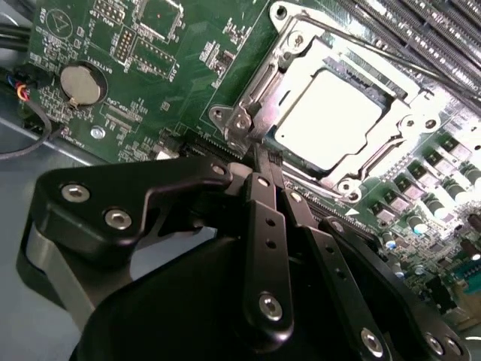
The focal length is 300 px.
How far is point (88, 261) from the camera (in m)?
0.069
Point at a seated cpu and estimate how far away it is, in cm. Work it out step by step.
Position in the image: (331, 116)
Endpoints: (305, 158), (354, 88)
Size in pixels = sqrt((354 - 305)**2 + (158 - 88)**2) = 85 px
Physical size ~ 4.2 cm
Depth = focal length * physical size / size in pixels = 300 * 4.2 / 85 = 14.8 cm
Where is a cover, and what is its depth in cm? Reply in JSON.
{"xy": [260, 97], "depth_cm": 14.4}
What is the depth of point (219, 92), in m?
0.151
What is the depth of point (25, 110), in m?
0.163
